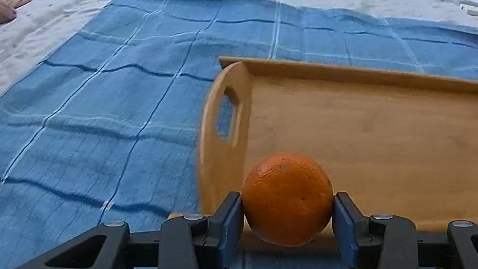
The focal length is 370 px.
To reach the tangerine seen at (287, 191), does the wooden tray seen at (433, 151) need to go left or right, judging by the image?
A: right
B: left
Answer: B
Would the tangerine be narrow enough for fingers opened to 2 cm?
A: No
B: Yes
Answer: A
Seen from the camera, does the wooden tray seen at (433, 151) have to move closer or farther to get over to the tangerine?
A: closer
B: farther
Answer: A
